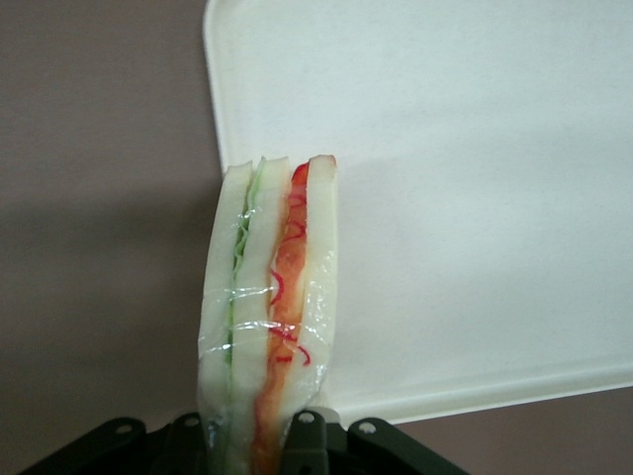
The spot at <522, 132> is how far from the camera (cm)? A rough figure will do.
23 centimeters
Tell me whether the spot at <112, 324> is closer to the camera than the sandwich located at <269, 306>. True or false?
false
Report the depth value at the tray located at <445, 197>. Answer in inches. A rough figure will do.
9 inches
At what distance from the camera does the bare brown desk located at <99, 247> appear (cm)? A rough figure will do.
21 centimeters
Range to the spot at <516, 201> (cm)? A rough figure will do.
24 centimeters
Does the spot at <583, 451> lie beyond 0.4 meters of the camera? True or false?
false
